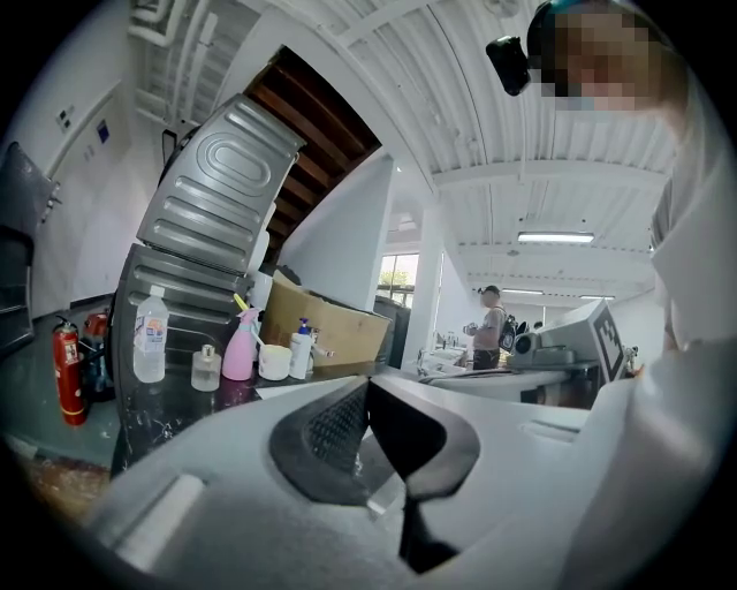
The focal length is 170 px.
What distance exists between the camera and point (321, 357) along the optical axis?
696 mm

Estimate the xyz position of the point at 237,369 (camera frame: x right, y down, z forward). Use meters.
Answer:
(-0.348, 0.205, 0.383)

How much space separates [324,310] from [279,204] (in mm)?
1740

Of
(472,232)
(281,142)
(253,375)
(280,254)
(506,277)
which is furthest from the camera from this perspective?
(506,277)

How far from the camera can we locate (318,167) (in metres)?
1.585

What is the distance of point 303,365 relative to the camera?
20.85 inches

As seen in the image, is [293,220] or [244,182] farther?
[293,220]

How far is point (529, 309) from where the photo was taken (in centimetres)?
407.8

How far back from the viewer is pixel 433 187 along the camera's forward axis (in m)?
1.791

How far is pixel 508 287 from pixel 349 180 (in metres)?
4.636

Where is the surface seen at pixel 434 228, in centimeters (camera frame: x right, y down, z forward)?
(85.2, -81.6, 203.5)

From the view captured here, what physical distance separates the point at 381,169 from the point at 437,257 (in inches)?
44.97

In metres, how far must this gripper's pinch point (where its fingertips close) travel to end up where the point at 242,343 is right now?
0.466

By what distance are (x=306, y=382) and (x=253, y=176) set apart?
892 millimetres

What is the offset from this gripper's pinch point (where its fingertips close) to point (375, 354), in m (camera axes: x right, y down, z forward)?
(0.046, 0.316, 0.907)

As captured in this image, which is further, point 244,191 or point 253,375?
point 244,191

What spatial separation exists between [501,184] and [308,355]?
103.42 inches

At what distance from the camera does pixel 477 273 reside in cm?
437.7

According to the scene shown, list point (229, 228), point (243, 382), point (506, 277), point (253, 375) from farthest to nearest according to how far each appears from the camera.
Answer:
1. point (506, 277)
2. point (229, 228)
3. point (253, 375)
4. point (243, 382)

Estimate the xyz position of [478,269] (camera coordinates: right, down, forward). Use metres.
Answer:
(2.927, -0.640, 4.092)

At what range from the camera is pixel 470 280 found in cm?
462.9

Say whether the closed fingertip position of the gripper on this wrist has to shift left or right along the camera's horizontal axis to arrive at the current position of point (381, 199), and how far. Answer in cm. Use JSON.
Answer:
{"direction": "right", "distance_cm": 12.4}

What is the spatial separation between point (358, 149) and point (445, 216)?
1.454 metres

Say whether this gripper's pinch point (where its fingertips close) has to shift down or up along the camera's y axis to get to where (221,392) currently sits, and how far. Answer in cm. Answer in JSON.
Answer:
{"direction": "down", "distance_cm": 17.5}

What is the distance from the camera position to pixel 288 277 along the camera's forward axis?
144.5 cm

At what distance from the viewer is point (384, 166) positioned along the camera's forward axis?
1.558m
